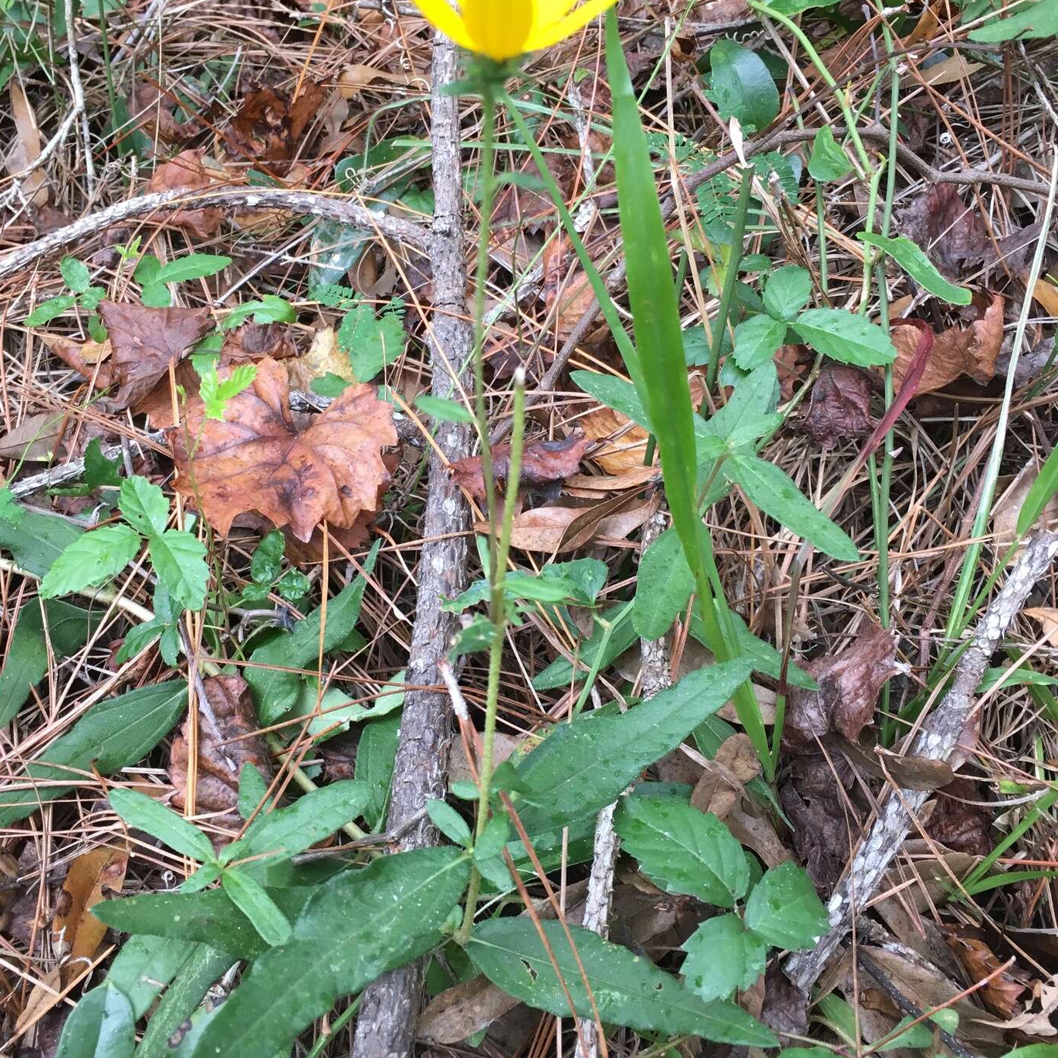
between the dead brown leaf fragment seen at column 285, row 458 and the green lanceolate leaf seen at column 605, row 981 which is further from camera The dead brown leaf fragment is more distant.
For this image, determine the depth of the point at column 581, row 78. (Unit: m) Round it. 0.53m.
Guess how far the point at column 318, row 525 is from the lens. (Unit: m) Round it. About 0.42m.
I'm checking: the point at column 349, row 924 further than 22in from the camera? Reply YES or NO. NO
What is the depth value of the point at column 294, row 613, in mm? Around 407mm.
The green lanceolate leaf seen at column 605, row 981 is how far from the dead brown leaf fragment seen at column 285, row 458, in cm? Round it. About 21cm apart.
